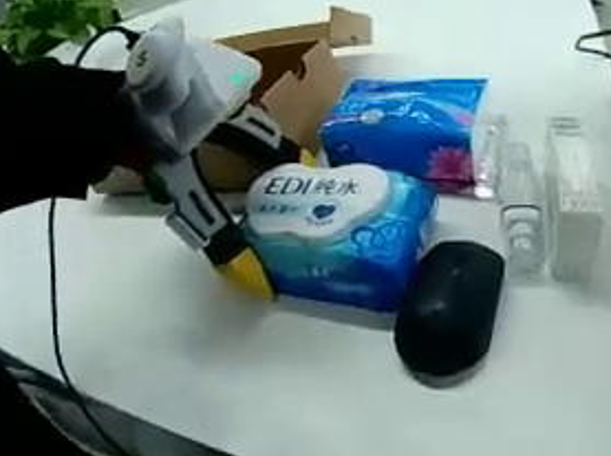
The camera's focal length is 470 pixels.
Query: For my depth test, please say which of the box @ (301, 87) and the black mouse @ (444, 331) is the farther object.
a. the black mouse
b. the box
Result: b
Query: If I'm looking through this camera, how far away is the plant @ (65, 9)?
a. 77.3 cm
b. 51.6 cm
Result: a
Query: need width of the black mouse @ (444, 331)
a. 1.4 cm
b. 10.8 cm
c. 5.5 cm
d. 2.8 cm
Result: c
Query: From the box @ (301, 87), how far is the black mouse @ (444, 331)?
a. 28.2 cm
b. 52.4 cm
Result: a
